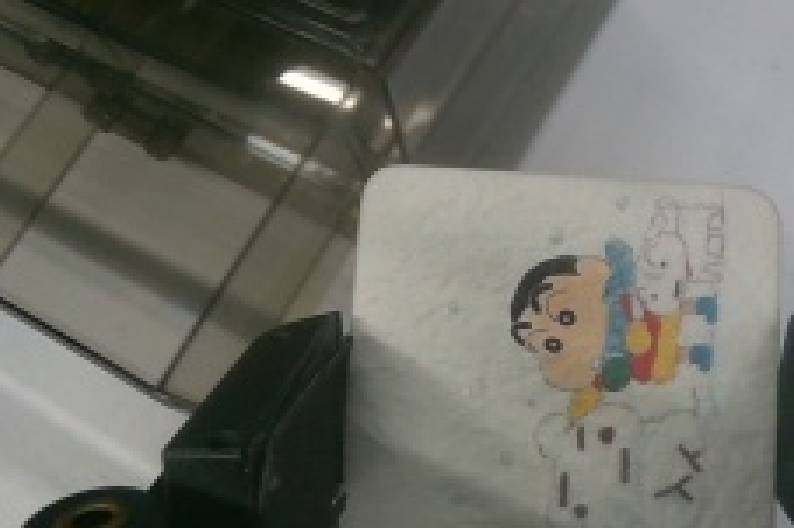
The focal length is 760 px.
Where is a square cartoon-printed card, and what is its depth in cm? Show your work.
Position in the image: (564, 312)
Endpoints: (352, 377), (775, 405)
Size in pixels = √((775 - 352)² + (405 - 377)²) = 424 px
Physical size ≈ 4.8 cm
Distance from the camera = focal length × physical size / size in pixels = 760 × 4.8 / 424 = 8.6 cm
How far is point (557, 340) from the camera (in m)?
0.087
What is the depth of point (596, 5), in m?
0.259
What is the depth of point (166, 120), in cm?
24.6
